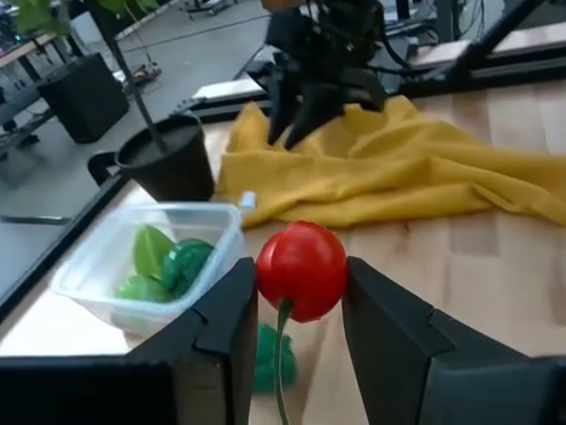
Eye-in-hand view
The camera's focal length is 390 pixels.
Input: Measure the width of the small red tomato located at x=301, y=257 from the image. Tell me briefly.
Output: Just about 0.9 inches.
